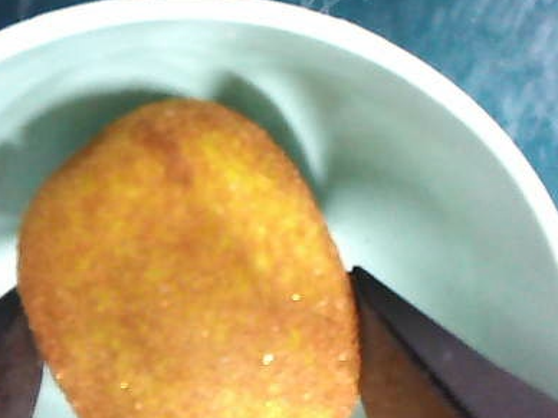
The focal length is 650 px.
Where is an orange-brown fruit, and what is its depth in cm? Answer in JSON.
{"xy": [190, 289], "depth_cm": 9.7}
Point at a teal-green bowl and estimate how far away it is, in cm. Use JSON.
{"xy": [449, 160], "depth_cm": 9.8}
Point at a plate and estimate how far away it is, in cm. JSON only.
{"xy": [420, 203], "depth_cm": 11.0}
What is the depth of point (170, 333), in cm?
9.6
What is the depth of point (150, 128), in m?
0.106
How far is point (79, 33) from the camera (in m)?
0.086
